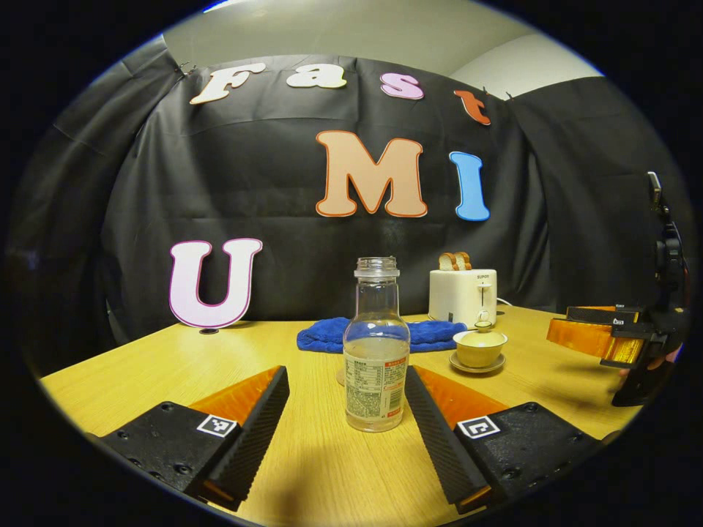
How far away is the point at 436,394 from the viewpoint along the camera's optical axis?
97 millimetres

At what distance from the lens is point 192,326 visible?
1.772 ft

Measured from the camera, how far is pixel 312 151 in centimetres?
65.1

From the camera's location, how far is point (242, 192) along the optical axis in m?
0.646

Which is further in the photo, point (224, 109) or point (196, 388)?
point (224, 109)

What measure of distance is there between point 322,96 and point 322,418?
990 millimetres

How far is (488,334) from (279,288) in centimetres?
56.3

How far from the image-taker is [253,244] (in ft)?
2.143

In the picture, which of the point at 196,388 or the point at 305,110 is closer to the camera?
the point at 196,388

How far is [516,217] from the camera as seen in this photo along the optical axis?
2.481 ft

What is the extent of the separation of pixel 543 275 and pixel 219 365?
3.790 ft

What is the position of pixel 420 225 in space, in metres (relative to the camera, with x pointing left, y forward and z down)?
(-0.218, 0.707, -0.138)

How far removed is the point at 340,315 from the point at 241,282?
0.316m

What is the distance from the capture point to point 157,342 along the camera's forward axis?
0.376m

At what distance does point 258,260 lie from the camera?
662 mm

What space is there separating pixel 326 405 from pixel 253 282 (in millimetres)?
525

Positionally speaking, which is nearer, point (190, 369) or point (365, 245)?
point (190, 369)

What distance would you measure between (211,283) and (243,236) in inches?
7.81

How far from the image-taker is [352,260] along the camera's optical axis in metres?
0.678

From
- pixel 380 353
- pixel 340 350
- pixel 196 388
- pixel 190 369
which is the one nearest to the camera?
pixel 380 353

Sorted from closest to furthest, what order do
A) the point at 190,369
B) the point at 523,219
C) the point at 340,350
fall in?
1. the point at 190,369
2. the point at 340,350
3. the point at 523,219

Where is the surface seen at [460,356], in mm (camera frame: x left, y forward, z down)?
(-164, 298, 156)

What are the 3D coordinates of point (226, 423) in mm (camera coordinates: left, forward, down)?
(48, 60, 70)
